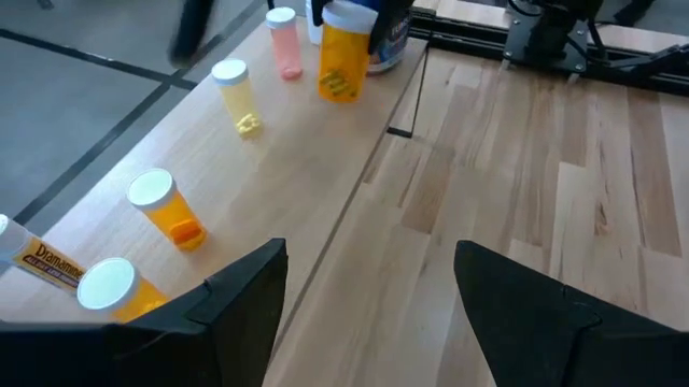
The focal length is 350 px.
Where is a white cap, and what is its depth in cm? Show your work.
Position in the image: (152, 189)
Edge pixels: (132, 203), (171, 177)
Size in the image = √((171 − 132)² + (203 − 177)²) = 47 px
True size ≈ 2.6 cm
Distance = focal length × true size ÷ size in the image = 350 × 2.6 ÷ 47 = 19.4 cm
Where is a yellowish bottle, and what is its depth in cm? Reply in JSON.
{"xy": [27, 253], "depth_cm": 19.0}
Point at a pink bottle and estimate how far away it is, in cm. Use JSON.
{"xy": [281, 16], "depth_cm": 31.0}
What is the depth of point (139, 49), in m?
2.195
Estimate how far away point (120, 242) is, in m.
0.252
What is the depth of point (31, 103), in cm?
191.6
